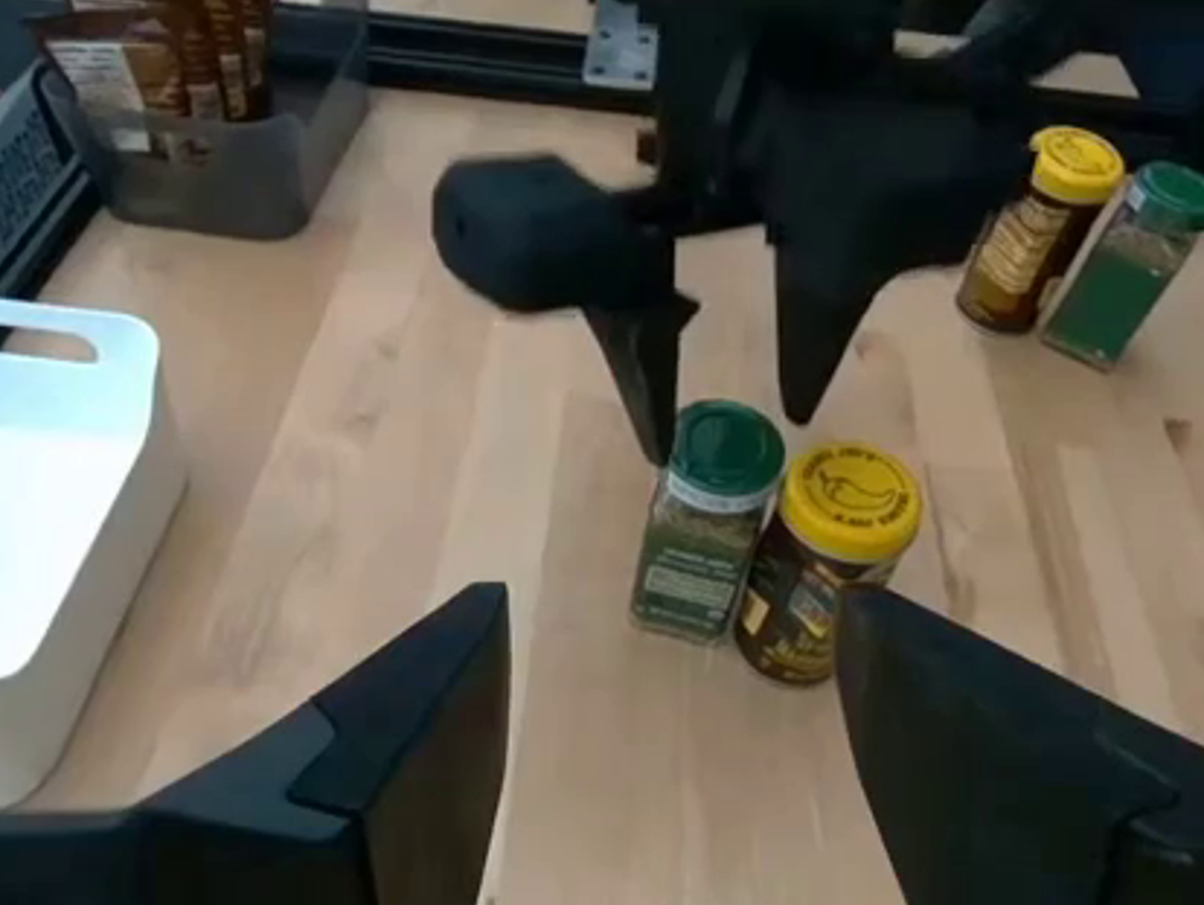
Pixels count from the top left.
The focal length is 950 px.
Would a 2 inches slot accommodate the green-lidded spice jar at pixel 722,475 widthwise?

Yes.

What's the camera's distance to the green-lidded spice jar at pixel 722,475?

Roughly 33.5 centimetres.

